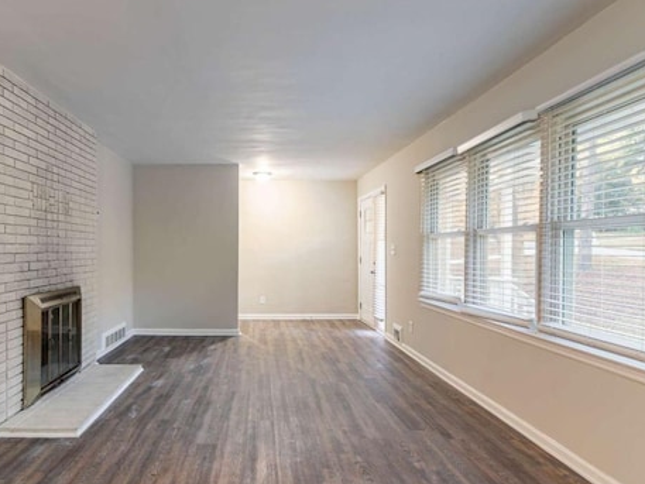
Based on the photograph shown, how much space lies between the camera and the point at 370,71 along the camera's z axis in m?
2.96

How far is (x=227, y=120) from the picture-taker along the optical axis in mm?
4096

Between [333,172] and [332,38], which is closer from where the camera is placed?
[332,38]

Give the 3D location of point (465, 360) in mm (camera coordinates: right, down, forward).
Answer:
(1217, 1010, 3835)

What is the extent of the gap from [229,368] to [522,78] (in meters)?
3.73

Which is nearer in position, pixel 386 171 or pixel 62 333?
pixel 62 333

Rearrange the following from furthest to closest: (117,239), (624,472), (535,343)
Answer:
1. (117,239)
2. (535,343)
3. (624,472)

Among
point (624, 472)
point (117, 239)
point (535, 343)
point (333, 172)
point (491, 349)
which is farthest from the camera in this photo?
point (333, 172)

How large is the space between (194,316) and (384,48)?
4910 millimetres

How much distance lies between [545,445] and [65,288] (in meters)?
3.87

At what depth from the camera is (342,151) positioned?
5.46 meters

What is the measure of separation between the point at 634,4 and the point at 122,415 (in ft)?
13.1

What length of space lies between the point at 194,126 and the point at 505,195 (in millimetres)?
2909

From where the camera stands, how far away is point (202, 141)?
496 centimetres

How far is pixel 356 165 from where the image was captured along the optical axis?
21.2ft

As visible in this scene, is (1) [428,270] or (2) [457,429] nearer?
(2) [457,429]

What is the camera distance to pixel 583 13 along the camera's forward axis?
2271mm

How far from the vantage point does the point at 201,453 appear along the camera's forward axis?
8.94ft

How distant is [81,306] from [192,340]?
6.72 feet

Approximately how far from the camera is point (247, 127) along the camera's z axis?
4339 mm

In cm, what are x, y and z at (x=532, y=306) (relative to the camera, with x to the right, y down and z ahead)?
(137, 42, 293)

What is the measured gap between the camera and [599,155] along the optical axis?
2342 mm

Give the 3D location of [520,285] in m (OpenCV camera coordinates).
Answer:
(1.36, 0.30, 3.09)
